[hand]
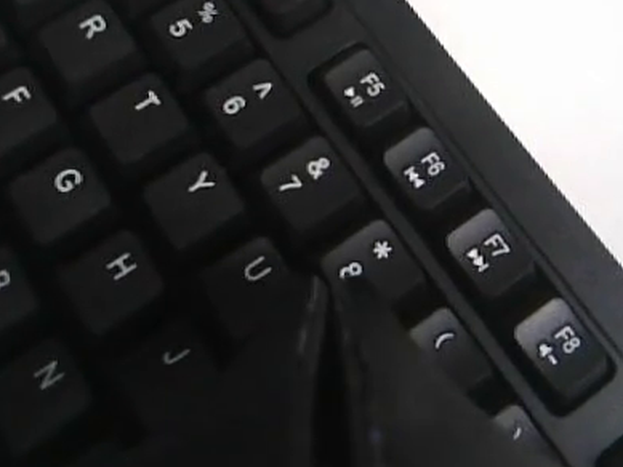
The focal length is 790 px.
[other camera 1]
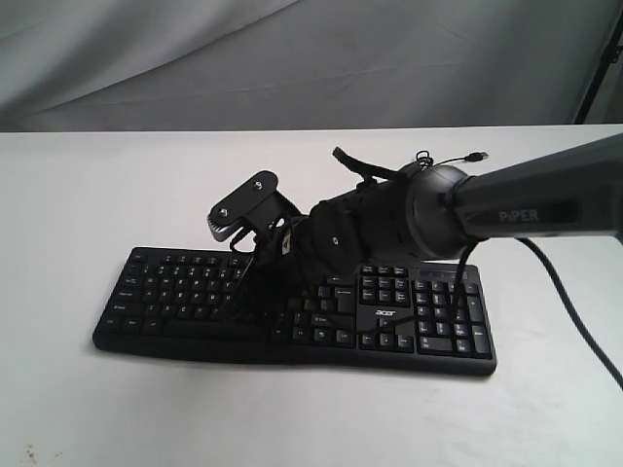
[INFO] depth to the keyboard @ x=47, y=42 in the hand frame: 148 millimeters
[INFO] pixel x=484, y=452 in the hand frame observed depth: 70 millimeters
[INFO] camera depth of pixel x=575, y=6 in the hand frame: 180 millimeters
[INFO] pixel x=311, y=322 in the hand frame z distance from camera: 100 millimeters
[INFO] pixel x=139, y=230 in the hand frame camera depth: 144 millimeters
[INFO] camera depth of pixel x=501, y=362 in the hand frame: 140 millimeters
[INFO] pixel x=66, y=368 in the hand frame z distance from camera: 136 millimeters
